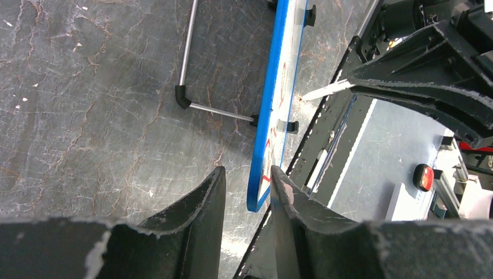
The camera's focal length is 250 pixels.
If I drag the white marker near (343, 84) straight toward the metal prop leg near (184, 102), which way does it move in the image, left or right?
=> left
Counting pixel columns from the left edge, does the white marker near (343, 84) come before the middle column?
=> no
